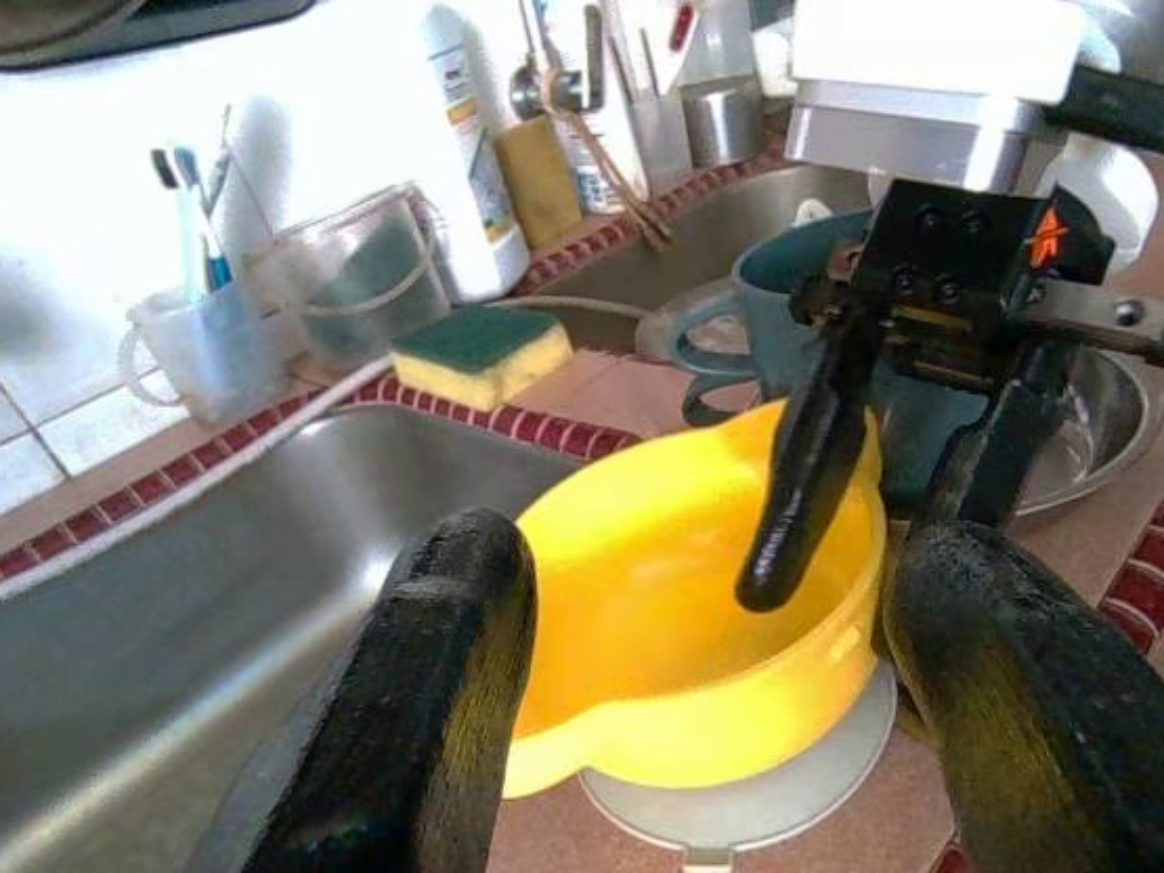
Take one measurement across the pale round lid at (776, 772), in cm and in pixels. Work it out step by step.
Actual size: about 7.8 cm
Edge pixels: (626, 829), (892, 730)
Size in pixels = sqrt((892 - 626)^2 + (829 - 730)^2) = 284 px
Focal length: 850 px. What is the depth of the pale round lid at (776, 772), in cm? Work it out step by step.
Distance = focal length * actual size / size in pixels = 850 * 7.8 / 284 = 23.3 cm
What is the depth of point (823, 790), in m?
0.22
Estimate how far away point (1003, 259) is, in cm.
17.6
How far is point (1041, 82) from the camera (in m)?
0.13
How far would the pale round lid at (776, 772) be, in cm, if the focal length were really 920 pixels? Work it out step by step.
Distance = focal length * actual size / size in pixels = 920 * 7.8 / 284 = 25.3 cm
